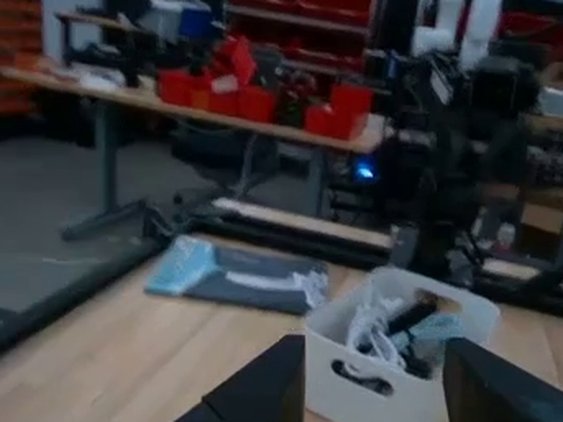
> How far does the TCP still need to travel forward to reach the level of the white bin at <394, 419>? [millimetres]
roughly 270 millimetres
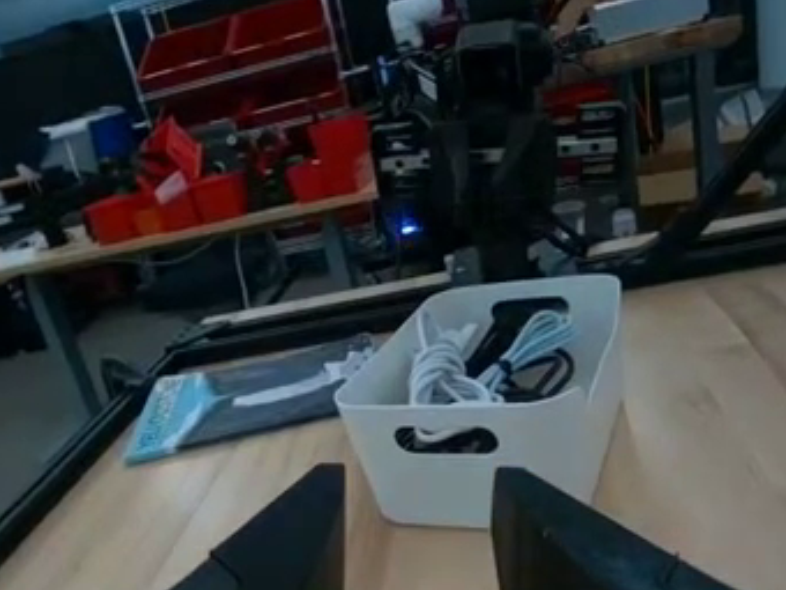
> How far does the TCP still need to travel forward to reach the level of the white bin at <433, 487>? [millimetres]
roughly 269 millimetres
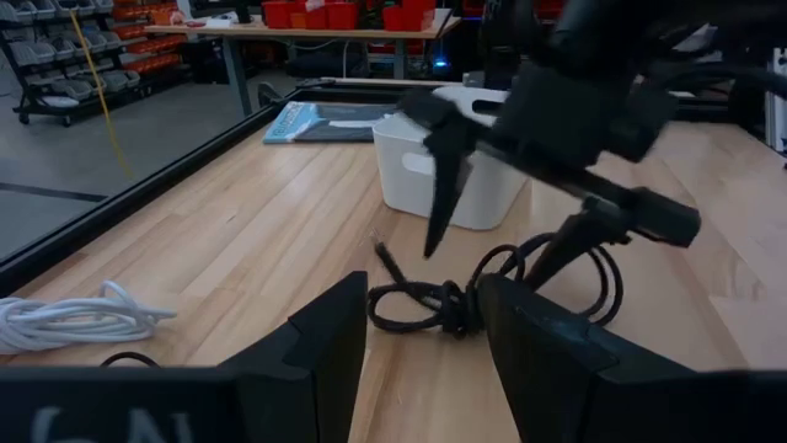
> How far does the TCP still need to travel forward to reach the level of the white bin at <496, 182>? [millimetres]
roughly 252 millimetres
